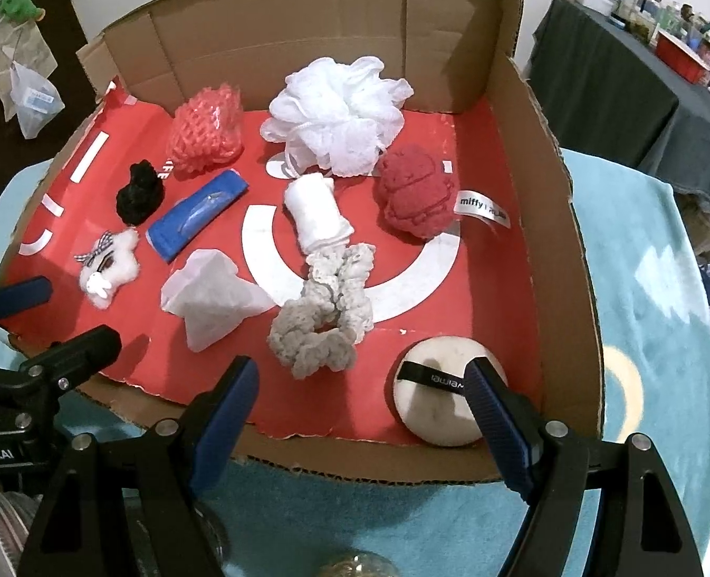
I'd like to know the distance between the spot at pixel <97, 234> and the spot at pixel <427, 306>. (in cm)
25.9cm
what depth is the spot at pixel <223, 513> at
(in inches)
5.1in
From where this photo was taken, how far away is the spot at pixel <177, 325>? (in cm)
17.1cm
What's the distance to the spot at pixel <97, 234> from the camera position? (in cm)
20.5cm
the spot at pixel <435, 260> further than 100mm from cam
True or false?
true
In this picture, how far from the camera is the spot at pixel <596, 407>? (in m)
0.077m
